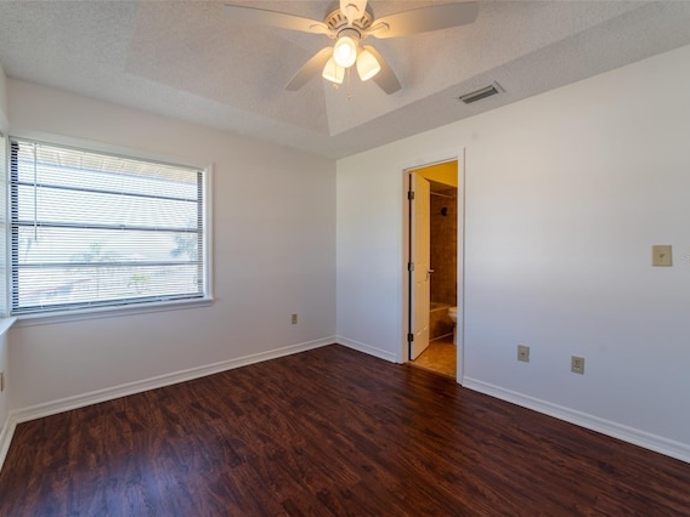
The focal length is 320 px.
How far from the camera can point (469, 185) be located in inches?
115

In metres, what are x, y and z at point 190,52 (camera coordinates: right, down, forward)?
(-1.08, -1.42, 2.20)

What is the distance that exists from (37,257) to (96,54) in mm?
1521

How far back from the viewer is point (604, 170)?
2238 mm

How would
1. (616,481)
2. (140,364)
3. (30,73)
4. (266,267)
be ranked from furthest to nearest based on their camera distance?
(266,267) → (140,364) → (30,73) → (616,481)

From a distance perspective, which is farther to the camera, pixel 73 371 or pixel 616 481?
pixel 73 371

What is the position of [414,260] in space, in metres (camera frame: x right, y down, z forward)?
(0.77, 0.02, 3.61)

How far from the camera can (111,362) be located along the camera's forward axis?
2.63m

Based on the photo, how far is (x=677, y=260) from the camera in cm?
200

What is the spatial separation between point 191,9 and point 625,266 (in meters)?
3.18

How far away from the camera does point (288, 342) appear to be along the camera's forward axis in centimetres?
380

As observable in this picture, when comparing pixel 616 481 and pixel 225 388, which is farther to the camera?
pixel 225 388

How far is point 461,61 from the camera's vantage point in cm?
222

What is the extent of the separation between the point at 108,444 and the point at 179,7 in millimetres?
2740

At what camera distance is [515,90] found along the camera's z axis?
2434mm

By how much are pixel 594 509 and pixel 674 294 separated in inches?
52.8

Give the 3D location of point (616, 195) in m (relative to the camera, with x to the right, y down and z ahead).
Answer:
(1.81, -0.42, 2.20)

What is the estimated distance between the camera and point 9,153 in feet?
7.27

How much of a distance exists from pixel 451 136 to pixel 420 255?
4.29 ft

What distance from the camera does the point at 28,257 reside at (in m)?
2.31

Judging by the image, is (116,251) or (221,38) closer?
(221,38)

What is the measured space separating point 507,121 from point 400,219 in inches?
51.7

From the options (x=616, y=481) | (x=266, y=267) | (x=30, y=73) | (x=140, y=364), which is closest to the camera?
(x=616, y=481)
